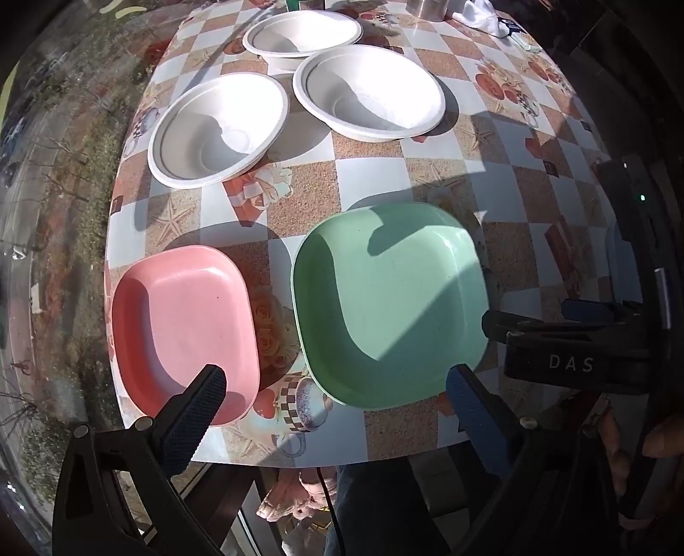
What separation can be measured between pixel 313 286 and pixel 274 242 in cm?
4.3

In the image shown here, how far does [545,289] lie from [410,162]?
178 mm

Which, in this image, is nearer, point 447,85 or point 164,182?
point 164,182

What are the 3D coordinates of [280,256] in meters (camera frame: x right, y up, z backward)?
(-0.041, 0.025, -0.185)

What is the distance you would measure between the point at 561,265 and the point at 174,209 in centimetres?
37.5

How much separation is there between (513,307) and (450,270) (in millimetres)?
75

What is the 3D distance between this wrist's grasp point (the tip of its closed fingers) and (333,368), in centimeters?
5.1

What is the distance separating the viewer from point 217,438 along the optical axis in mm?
174

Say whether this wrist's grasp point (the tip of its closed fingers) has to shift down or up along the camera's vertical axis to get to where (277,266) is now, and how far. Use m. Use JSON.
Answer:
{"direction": "up", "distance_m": 0.053}

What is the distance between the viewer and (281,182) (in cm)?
18.6

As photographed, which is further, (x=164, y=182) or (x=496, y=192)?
(x=496, y=192)

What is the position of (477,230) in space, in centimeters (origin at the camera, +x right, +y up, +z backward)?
(11.6, 5.1, -19.4)

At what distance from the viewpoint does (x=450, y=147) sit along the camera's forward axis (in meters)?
0.193

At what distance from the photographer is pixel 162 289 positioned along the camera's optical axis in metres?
0.177

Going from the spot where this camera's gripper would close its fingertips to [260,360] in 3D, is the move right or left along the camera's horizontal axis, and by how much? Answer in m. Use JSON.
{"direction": "left", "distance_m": 0.056}

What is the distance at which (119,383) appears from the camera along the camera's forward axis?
169 millimetres

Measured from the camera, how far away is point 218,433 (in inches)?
6.88

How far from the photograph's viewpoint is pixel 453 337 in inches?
7.44

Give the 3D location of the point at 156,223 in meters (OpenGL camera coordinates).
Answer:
(-0.153, 0.058, -0.179)

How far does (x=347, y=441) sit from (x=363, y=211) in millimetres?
171

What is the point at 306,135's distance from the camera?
187mm

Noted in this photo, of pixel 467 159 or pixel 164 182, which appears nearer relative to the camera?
pixel 164 182

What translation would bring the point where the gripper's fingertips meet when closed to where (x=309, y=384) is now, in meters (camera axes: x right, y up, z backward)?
(-0.020, -0.032, -0.053)

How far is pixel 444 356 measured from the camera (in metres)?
0.187

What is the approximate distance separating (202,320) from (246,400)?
66mm
